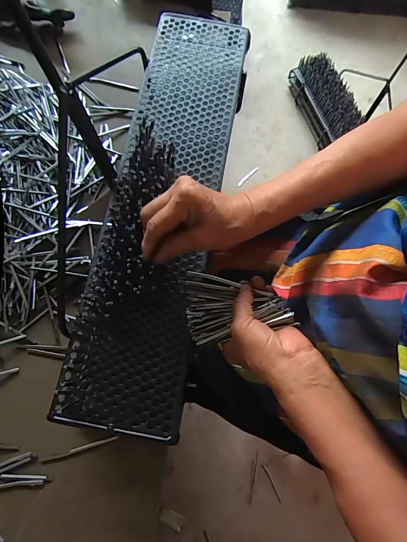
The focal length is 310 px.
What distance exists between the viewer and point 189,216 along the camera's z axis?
0.290 metres

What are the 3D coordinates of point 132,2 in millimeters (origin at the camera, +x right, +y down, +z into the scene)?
(-145, -546, 626)

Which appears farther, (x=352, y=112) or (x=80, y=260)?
(x=352, y=112)

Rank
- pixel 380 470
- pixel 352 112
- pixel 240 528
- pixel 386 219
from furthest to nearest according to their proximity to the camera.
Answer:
pixel 352 112, pixel 240 528, pixel 386 219, pixel 380 470

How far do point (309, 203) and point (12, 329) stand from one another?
1.457 ft

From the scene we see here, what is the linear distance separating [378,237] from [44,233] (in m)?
0.443

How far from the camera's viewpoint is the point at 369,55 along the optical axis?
1237 millimetres

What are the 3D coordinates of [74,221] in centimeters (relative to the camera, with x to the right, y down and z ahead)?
(-20.2, -7.7, 48.3)

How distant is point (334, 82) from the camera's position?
3.502 ft

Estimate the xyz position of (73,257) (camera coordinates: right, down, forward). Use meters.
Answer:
(-0.198, -0.020, 0.472)

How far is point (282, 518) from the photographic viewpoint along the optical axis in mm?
796

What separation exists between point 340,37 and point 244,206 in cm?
142.0

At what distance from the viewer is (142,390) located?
0.357 m

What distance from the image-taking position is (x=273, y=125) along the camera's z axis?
1172 mm

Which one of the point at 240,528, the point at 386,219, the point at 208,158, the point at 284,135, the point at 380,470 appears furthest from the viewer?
the point at 284,135

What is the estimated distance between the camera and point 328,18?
50.84 inches

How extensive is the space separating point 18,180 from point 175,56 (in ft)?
1.027

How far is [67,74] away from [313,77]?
2.899ft

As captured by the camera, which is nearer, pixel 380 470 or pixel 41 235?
pixel 380 470

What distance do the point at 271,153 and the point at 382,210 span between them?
0.900 metres

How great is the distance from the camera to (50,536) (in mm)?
390

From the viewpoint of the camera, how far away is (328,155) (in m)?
0.321

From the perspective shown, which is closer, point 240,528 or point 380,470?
point 380,470
